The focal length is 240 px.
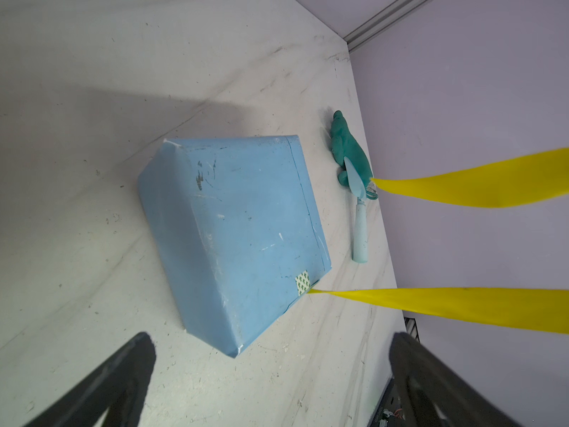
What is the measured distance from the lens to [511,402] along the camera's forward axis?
591mm

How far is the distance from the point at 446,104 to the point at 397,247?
0.349 m

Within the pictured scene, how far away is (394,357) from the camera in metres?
0.099

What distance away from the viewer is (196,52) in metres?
0.255

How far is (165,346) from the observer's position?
0.192 meters

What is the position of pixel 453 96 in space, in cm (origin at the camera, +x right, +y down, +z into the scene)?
(38.0, -24.6, 55.0)

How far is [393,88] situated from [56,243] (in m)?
0.710

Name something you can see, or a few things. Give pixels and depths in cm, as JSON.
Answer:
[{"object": "pale trowel", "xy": [359, 229], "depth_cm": 45.7}, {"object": "light blue gift box", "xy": [235, 237], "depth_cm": 16.3}, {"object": "teal glove", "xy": [348, 147], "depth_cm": 50.2}]

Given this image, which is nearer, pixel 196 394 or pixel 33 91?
pixel 33 91

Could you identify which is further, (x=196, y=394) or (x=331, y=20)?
(x=331, y=20)

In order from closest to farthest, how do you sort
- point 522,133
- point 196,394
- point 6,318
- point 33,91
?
1. point 6,318
2. point 33,91
3. point 196,394
4. point 522,133

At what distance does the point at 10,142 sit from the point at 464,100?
0.718 meters

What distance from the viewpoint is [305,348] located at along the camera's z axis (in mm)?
323

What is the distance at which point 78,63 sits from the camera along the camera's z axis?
0.563 ft

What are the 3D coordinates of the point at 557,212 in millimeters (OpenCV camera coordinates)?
(531, -2, 485)

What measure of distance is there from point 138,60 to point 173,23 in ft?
0.213

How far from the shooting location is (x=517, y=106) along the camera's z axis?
49.2cm

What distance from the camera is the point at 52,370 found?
141mm
